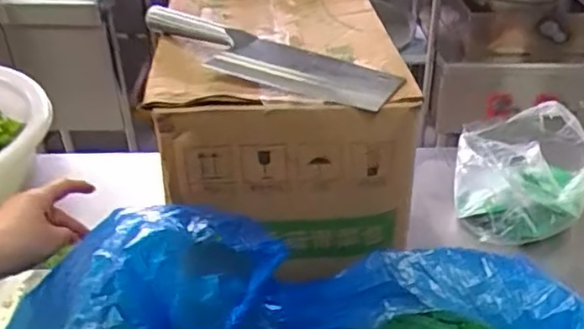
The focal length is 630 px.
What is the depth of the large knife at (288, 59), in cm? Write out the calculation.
Edges: (144, 21), (393, 94)
Real size across the view ≈ 28.5 cm
Size in the image = √((393 − 144)² + (94 − 21)²) = 259 px
Depth = focal length × real size / size in the image = 630 × 28.5 / 259 = 69.3 cm
